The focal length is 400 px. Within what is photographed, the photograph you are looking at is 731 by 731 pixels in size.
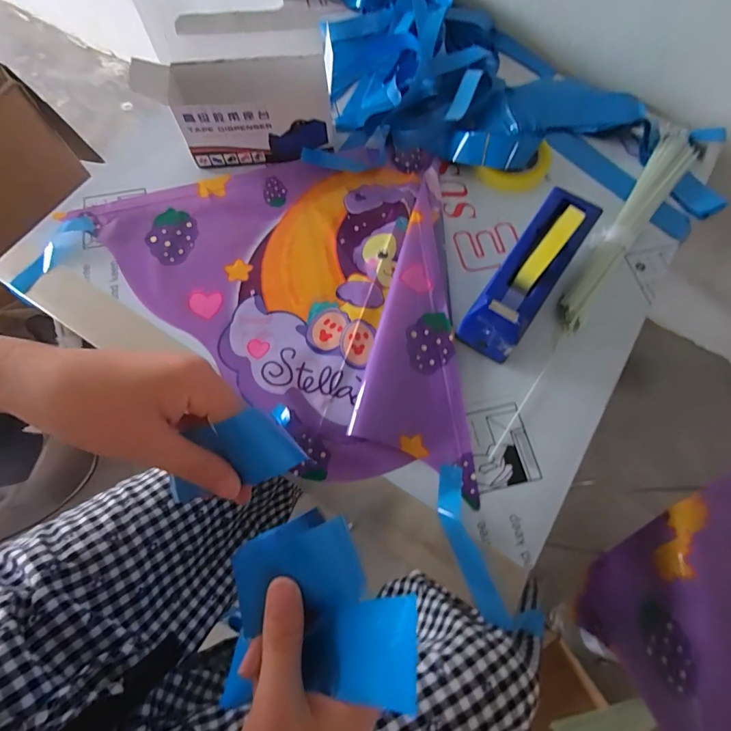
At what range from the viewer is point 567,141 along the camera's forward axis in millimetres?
642

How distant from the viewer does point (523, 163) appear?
605 millimetres

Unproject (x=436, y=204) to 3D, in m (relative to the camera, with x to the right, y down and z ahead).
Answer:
(0.101, -0.230, 0.576)

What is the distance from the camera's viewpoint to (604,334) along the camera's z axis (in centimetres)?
55.0

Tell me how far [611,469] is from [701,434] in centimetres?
19.2

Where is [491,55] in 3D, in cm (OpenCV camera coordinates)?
(19.8, -48.6, 63.2)

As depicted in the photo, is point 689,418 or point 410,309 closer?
point 410,309

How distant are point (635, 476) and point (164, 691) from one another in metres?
0.92

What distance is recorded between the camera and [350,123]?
642 mm

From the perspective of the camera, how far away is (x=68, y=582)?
37.5cm

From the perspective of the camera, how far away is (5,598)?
13.40 inches

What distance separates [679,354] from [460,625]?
95.4cm

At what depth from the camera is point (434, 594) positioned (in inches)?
18.16

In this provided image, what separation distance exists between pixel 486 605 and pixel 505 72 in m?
0.80

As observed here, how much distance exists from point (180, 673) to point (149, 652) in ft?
0.13

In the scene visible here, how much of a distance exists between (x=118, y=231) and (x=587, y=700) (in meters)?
1.09

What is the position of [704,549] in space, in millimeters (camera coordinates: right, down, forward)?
(442, 240, 526)

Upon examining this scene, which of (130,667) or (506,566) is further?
(506,566)

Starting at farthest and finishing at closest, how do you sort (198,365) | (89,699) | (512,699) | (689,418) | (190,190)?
(689,418) → (190,190) → (512,699) → (89,699) → (198,365)

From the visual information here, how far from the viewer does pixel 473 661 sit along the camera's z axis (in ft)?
1.20

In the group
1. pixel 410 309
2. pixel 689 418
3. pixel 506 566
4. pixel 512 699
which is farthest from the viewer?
pixel 689 418

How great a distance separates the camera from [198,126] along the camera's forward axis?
1.797 feet

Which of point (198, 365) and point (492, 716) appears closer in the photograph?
point (198, 365)
